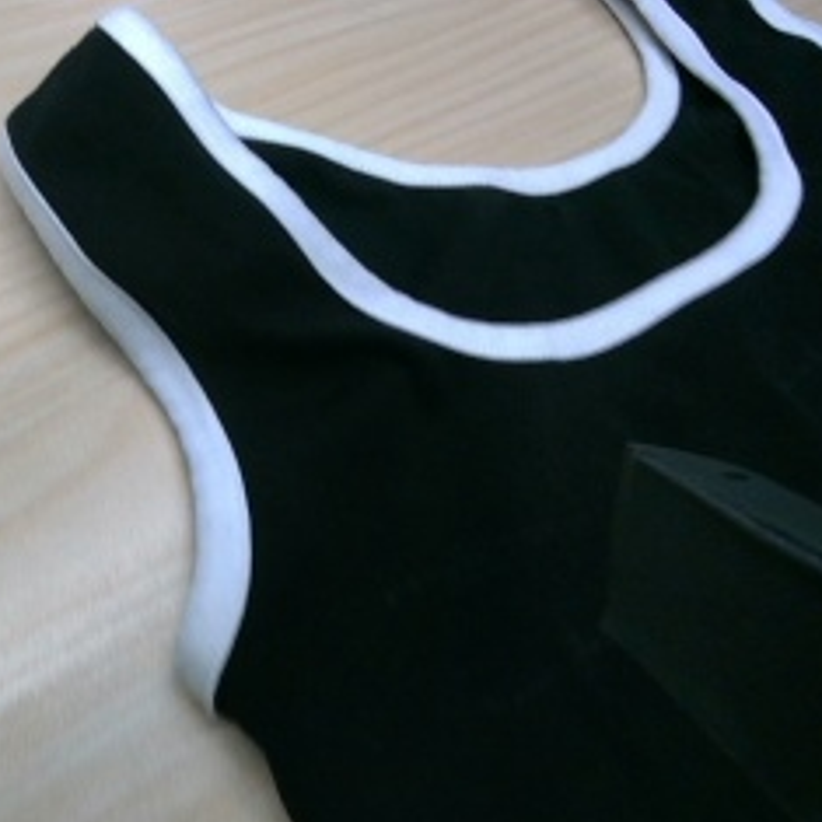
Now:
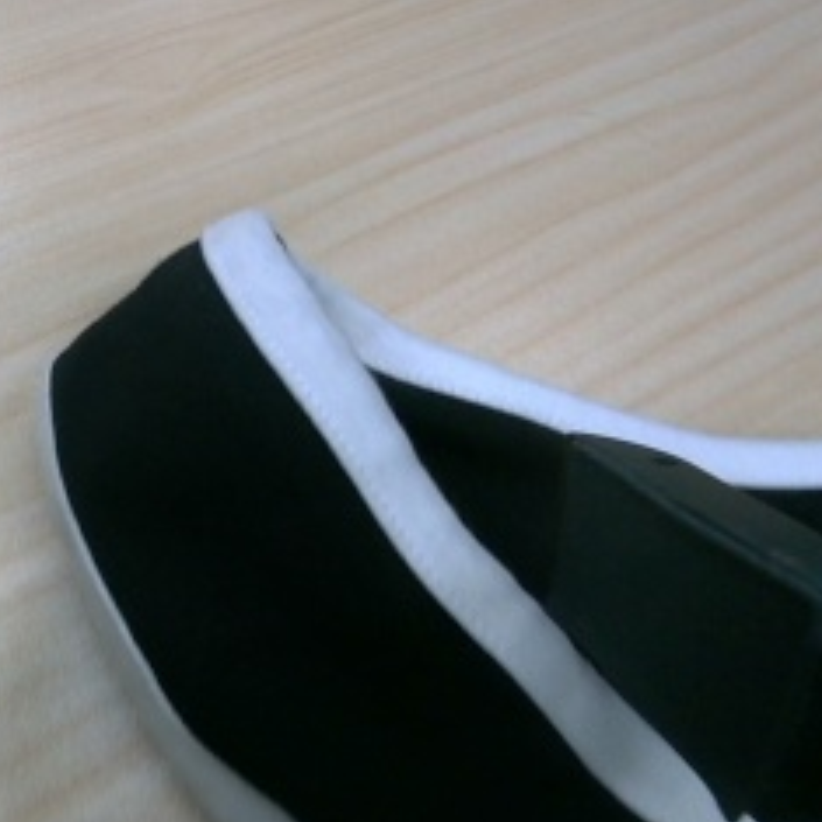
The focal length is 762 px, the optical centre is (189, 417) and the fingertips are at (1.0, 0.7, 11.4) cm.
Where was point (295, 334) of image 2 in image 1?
[185, 90]
